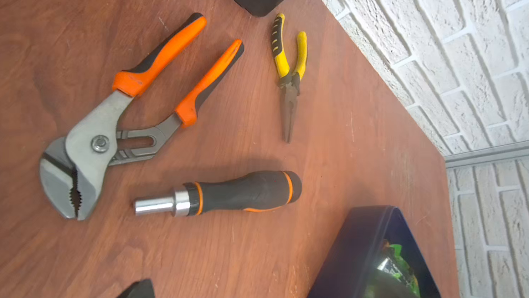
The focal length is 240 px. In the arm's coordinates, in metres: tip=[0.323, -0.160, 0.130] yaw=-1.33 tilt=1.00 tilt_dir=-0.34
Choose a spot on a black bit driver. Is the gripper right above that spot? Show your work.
Black bit driver: at (225, 193)
Spot straight below the gripper: (164, 261)
Gap right in the picture ~ 0.034 m
Gap up in the picture ~ 0.047 m
Picture right, in the arm's axes = (cos(yaw), sin(yaw)) = (cos(-1.33), sin(-1.33)) = (0.238, -0.971)
Picture up, in the arm's axes = (-sin(yaw), cos(yaw)) = (0.971, 0.238)
Move = gap right * picture right + gap up * picture up = 0.034 * (0.238, -0.971) + 0.047 * (0.971, 0.238) = (0.054, -0.022) m
New position = tip + move = (0.323, -0.160) + (0.054, -0.022) = (0.377, -0.182) m
Length of the move = sqrt(0.054**2 + (-0.022)**2) = 0.058 m
Lined up (within 0.02 m)? 0.058 >= 0.02, so no
